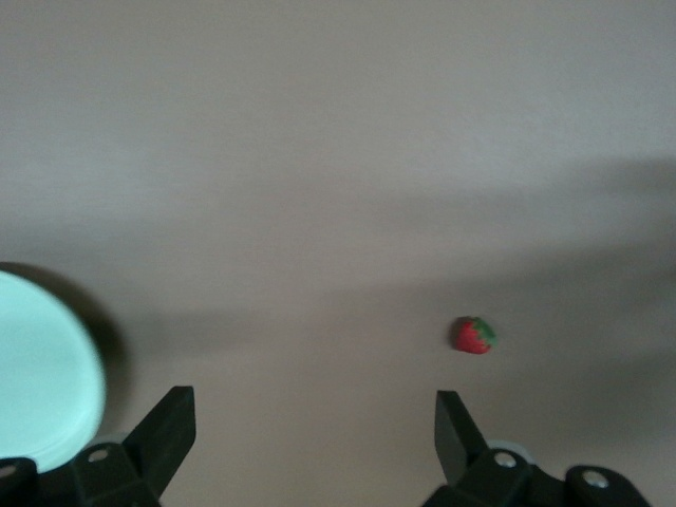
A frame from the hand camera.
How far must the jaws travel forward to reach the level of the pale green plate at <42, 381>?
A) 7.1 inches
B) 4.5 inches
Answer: A)
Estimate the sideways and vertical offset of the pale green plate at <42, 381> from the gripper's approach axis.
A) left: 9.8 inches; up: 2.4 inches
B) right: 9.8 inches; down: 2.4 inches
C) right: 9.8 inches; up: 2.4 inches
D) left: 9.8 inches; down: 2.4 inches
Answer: D)
